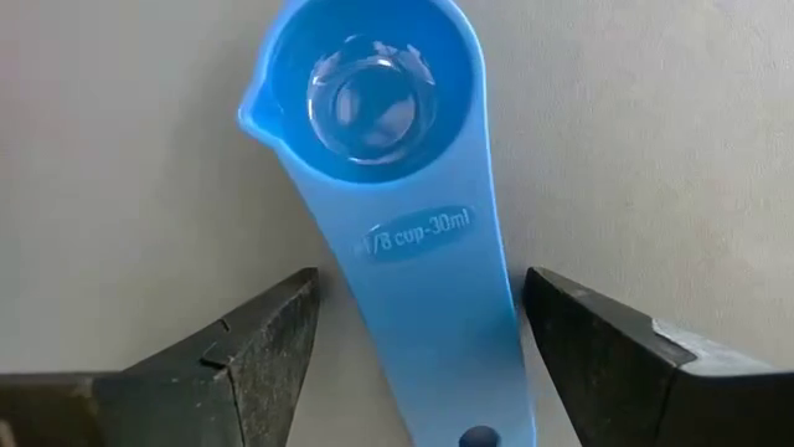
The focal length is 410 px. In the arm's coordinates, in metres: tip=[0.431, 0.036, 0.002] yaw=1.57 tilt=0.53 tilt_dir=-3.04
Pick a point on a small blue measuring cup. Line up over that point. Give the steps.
Small blue measuring cup: at (374, 113)
Where the gripper would land: (433, 293)
Gap right in the image ≈ -0.014 m
Gap up in the image ≈ 0.041 m
Image right, in the arm's axes = (cos(yaw), sin(yaw)) = (cos(1.57), sin(1.57)) = (0.001, 1.000)
Image up, in the arm's axes = (-sin(yaw), cos(yaw)) = (-1.000, 0.001)
Move = gap right × image right + gap up × image up = -0.014 × (0.001, 1.000) + 0.041 × (-1.000, 0.001) = (-0.041, -0.014) m
New position = tip + move = (0.431, 0.036) + (-0.041, -0.014) = (0.390, 0.022) m
Distance to move = √((-0.041)² + (-0.014)²) = 0.043 m
Lined up before moving (within 0.02 m)? 0.043 ≥ 0.02, so no
